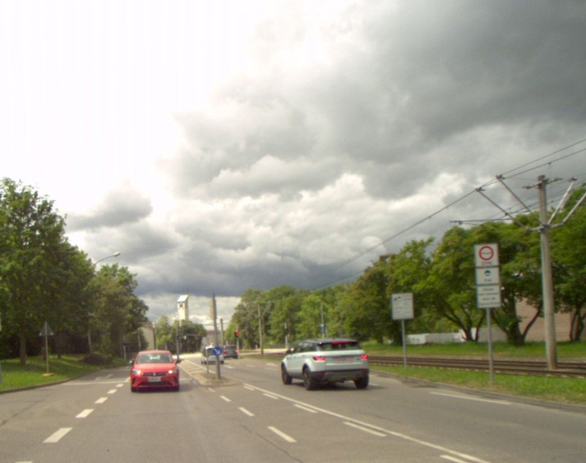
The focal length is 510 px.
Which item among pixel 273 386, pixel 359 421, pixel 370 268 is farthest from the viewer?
pixel 370 268

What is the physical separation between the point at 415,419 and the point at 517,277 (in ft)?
75.1

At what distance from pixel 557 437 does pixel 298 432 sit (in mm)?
3931

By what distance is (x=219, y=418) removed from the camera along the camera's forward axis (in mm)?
10672

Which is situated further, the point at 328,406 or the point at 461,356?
the point at 461,356

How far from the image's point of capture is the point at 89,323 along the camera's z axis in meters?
38.5

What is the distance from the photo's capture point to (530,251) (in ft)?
110

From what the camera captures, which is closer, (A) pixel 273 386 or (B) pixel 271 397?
(B) pixel 271 397

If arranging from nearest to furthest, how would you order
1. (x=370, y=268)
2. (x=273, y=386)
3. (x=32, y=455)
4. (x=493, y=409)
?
(x=32, y=455) → (x=493, y=409) → (x=273, y=386) → (x=370, y=268)

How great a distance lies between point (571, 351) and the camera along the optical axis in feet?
91.3

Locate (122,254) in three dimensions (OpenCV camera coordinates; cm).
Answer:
(-1508, 175, 4348)

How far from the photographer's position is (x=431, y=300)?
41.4m

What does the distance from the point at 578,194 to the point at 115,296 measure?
34.1m

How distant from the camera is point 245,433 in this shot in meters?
9.10

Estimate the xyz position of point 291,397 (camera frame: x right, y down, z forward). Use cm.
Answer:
(-9, 488, 1497)

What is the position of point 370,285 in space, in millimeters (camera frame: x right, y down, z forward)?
(6617, 5280, 51139)

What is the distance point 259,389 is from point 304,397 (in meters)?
3.16

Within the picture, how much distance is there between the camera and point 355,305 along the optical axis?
56355mm

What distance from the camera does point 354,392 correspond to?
16025 mm

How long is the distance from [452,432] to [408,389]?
303 inches

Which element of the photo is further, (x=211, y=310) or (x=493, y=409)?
(x=211, y=310)

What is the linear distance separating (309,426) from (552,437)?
12.5ft

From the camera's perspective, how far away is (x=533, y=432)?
9.06 m
